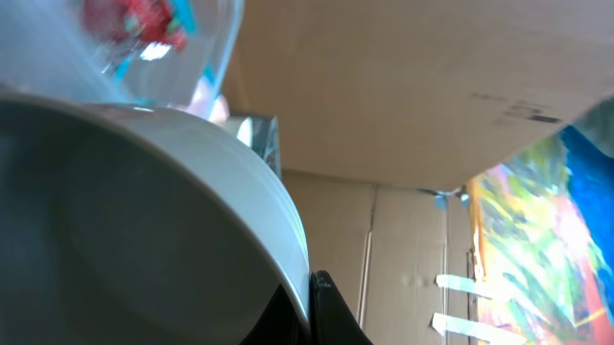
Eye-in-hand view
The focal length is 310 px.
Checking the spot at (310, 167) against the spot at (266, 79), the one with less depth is the spot at (266, 79).
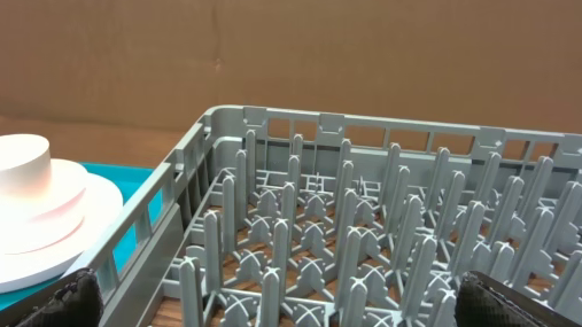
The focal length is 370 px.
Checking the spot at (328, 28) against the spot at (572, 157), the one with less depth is the spot at (572, 157).
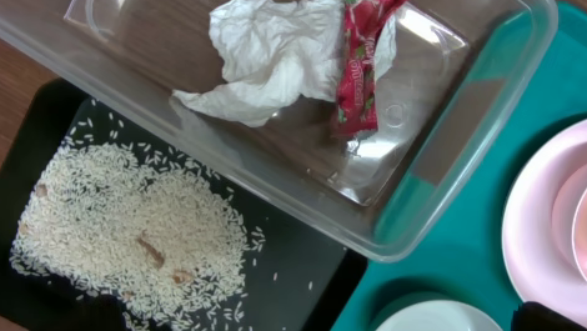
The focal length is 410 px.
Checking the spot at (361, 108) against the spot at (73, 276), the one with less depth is the spot at (361, 108).
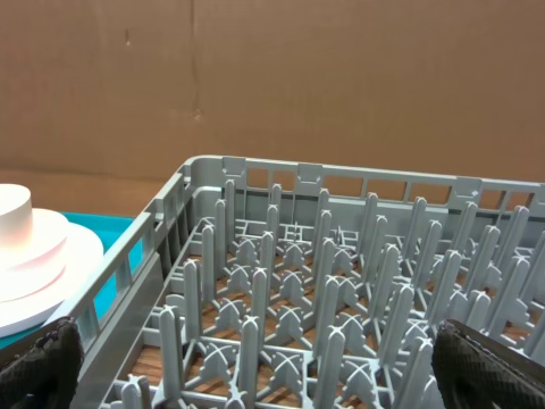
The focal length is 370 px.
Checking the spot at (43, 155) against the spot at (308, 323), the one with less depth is the spot at (308, 323).
